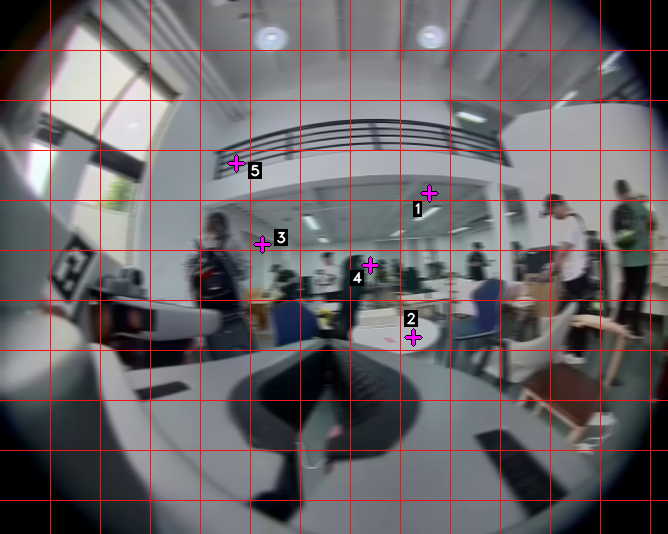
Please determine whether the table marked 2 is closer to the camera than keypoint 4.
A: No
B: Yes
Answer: B
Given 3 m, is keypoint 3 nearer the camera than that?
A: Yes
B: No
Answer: B
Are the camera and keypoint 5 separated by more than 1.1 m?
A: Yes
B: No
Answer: A
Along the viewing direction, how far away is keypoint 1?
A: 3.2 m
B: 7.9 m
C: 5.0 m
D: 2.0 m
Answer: A
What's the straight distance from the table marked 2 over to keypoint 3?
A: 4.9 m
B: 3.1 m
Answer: A
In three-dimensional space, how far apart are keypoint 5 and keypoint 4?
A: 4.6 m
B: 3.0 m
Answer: A
